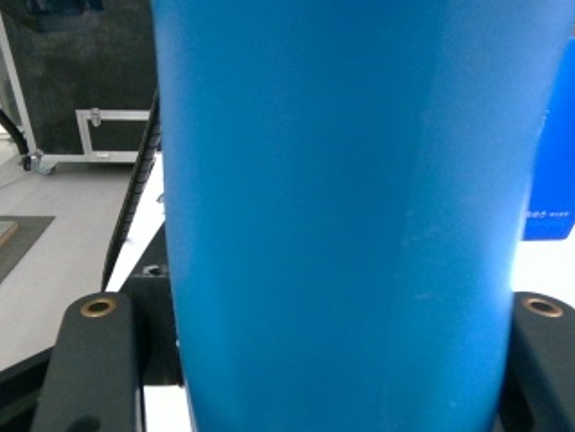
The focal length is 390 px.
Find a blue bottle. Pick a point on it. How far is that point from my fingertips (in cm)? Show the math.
Where the fingertips would meet: pixel (289, 238), depth ≈ 11.2 cm
Blue bottle: pixel (353, 110), depth ≈ 4.1 cm
Forward = object depth - fingertip depth = 4.1 - 11.2 = -7.1 cm
Right of the fingertips ≈ 0.1 cm
Down from the fingertips ≈ -1.8 cm
Straight-line distance = √(forward² + right² + down²) = √((-7.1)² + 0.1² + (-1.8)²) = 7.3 cm
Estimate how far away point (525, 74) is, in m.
0.044
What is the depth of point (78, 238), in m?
1.572
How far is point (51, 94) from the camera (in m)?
1.753
